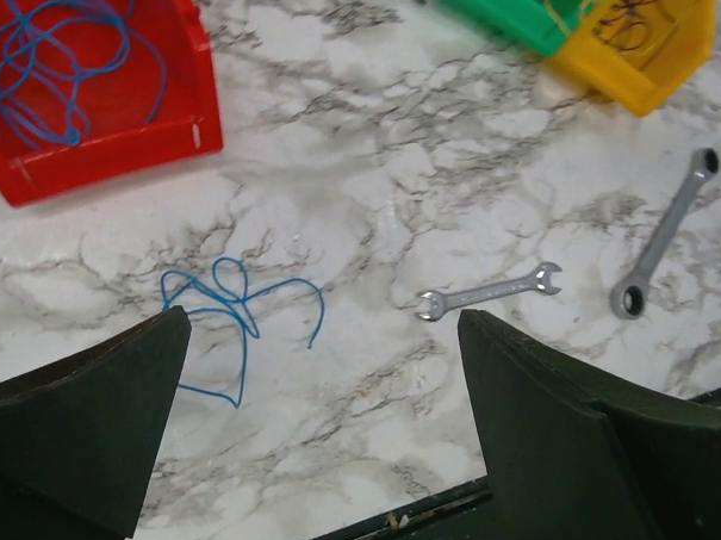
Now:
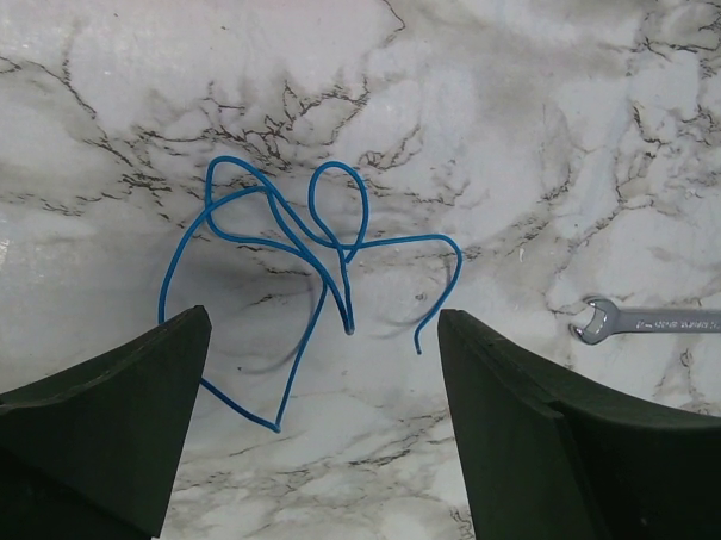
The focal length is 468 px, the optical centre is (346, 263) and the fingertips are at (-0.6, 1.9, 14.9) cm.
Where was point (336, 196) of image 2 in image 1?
[235, 278]
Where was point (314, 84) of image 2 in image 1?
[204, 226]
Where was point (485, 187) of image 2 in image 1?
[321, 249]
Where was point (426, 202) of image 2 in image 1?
[288, 267]
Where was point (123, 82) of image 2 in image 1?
[108, 255]
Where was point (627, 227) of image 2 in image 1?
[425, 244]
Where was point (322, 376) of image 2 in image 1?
[262, 386]
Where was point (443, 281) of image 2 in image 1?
[318, 309]
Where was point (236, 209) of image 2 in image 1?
[181, 299]
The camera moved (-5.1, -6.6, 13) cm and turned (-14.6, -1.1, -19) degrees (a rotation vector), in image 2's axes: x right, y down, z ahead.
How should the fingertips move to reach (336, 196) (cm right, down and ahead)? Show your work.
Match in image 1: (235, 278)
Lens distortion: small
Without the rotation = (235, 278) rotated by (14.6, 1.1, 19) degrees = (262, 122)
Parallax in x = 262 - 336 = -74 px
Pixels from centre = 262 - 346 = -84 px
Depth = (focal length · move right - pixels from centre · move ahead) / parallax = (468 · (-5.1) - (-84) · 13) / (-74) = (-2386.8 - (-1092)) / (-74) = -1294.8 / (-74) = 17.5 cm
Right of the camera = (x - centre x) · depth / focal length = (336 - 346) · 17.5 / 468 = -0.4 cm
Down from the camera = (y - centre y) · depth / focal length = (196 - 263) · 17.5 / 468 = -2.5 cm
Offset = (right, down, depth) - fingertips = (-0.4, -2.5, 17.5) - (-0.6, 1.9, 14.9) = (0.2, -4.4, 2.6) cm
Between the fingers? no
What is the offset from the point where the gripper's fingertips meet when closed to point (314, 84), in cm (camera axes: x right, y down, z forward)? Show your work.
Match in image 1: (204, 226)
Lens distortion: small
Without the rotation = (204, 226) rotated by (14.6, 1.1, 19) degrees = (246, 57)
Parallax in x = 246 - 314 = -68 px
Pixels from centre = 246 - 346 = -100 px
Depth = (focal length · move right - pixels from centre · move ahead) / parallax = (468 · (-5.1) - (-100) · 13) / (-68) = (-2386.8 - (-1300)) / (-68) = -1086.8 / (-68) = 16.0 cm
Right of the camera = (x - centre x) · depth / focal length = (314 - 346) · 16.0 / 468 = -1.1 cm
Down from the camera = (y - centre y) · depth / focal length = (84 - 263) · 16.0 / 468 = -6.1 cm
Offset = (right, down, depth) - fingertips = (-1.1, -6.1, 16.0) - (-0.6, 1.9, 14.9) = (-0.5, -8.0, 1.1) cm
Between the fingers? no
